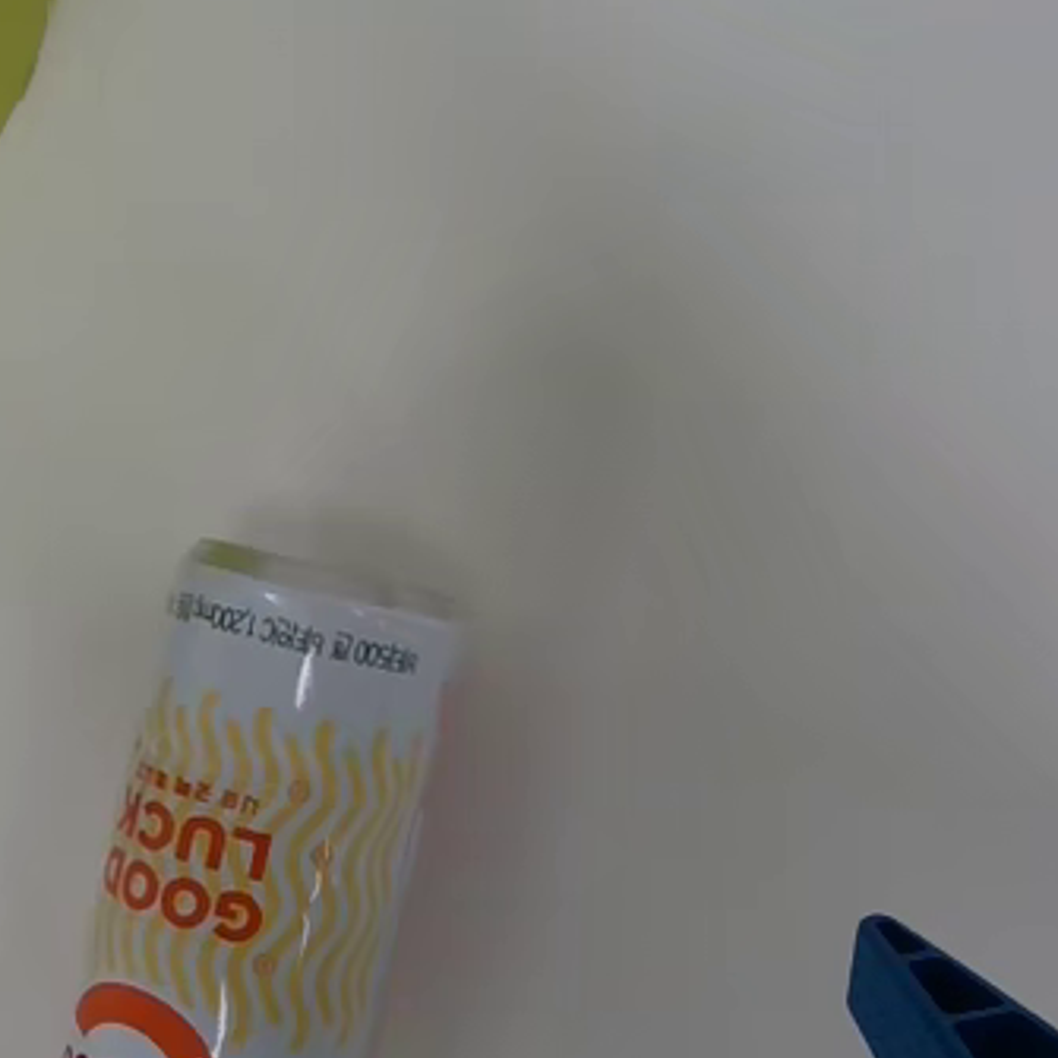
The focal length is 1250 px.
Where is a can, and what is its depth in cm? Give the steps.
Location: (247, 955)
Edges: (93, 927), (380, 993)
Size in pixels = √((380 − 93)² + (993 − 927)²) = 294 px
Physical size ≈ 5.0 cm
Distance = focal length × physical size / size in pixels = 1250 × 5.0 / 294 = 21.3 cm
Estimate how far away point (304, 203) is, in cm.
25.9
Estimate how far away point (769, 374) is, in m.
0.227
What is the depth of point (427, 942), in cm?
24.0
